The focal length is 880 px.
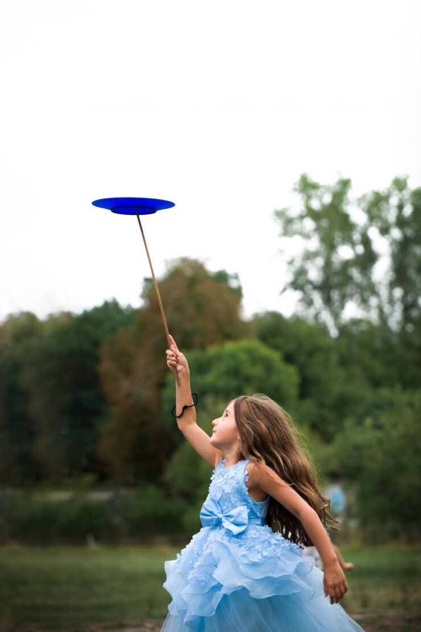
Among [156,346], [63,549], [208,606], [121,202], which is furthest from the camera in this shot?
[156,346]

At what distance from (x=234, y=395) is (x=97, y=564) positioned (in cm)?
757

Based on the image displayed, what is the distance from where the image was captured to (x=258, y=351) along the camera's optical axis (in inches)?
1017

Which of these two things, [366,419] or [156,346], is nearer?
[366,419]

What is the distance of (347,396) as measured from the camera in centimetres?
3110

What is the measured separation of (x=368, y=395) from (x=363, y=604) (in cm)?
2218

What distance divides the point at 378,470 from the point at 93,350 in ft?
30.8

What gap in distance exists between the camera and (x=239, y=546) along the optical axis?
3.38 m

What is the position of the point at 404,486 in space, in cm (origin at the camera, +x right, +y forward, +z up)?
(411, 1855, -360)

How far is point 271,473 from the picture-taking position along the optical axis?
11.3 ft

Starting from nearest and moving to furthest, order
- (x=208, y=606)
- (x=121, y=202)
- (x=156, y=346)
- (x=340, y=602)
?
(x=208, y=606), (x=121, y=202), (x=340, y=602), (x=156, y=346)

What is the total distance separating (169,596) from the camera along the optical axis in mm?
11759

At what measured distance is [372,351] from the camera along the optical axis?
110 feet

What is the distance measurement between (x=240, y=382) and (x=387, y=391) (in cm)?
660

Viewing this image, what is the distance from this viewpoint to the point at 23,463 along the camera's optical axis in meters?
20.2

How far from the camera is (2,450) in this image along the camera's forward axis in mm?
18912

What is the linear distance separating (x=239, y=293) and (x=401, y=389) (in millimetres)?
8876

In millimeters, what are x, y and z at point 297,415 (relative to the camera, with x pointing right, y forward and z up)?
(2551, 25575, -2909)

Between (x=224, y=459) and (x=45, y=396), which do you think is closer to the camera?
(x=224, y=459)

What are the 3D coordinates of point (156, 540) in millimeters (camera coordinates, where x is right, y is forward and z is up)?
(-1375, 22469, -5758)

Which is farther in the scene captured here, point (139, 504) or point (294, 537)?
point (139, 504)

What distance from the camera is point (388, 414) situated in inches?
853

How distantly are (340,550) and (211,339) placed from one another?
9.36m
